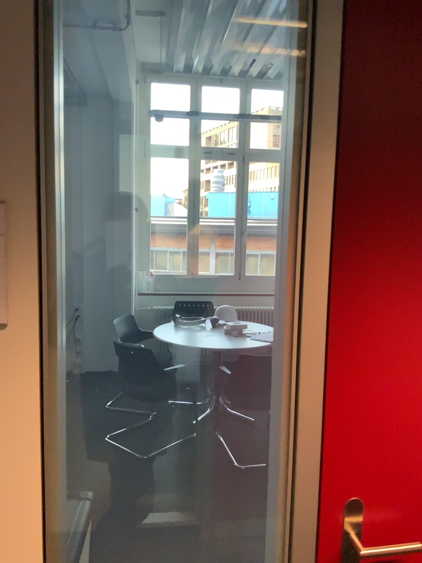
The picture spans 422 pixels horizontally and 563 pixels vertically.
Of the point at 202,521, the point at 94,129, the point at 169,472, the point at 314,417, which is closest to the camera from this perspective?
the point at 314,417

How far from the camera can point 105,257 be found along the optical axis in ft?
5.94

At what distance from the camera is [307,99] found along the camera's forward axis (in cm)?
85

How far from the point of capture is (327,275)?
89 cm

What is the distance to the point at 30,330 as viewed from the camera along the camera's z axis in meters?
0.83

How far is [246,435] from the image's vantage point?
3689 mm

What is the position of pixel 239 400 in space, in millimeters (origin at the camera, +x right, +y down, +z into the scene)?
(223, 947, 3535)

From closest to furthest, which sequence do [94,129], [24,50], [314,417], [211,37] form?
1. [24,50]
2. [314,417]
3. [94,129]
4. [211,37]

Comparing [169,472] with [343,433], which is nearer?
[343,433]

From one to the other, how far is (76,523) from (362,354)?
2320 millimetres

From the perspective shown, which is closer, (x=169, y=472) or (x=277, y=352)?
(x=277, y=352)

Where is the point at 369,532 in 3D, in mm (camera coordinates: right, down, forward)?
(328, 529, 960)

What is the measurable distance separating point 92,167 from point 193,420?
2.51 m

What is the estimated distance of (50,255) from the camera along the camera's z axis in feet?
2.73

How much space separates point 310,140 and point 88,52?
3.17m

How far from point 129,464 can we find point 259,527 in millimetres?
1084

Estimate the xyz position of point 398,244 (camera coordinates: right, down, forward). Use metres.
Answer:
(0.36, -0.06, 0.90)

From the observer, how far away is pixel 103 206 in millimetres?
2264

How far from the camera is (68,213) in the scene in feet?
7.23

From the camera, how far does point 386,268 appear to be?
902 millimetres

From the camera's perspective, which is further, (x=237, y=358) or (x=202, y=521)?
(x=237, y=358)

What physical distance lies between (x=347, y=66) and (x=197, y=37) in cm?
375

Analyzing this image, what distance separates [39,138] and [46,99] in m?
0.07
